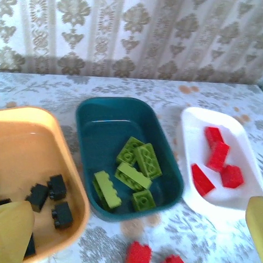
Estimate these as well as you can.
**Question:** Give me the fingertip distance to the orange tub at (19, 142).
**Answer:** around 371 mm

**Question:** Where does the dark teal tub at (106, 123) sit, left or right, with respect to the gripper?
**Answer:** left

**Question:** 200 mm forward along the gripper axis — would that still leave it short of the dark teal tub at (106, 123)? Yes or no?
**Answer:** yes

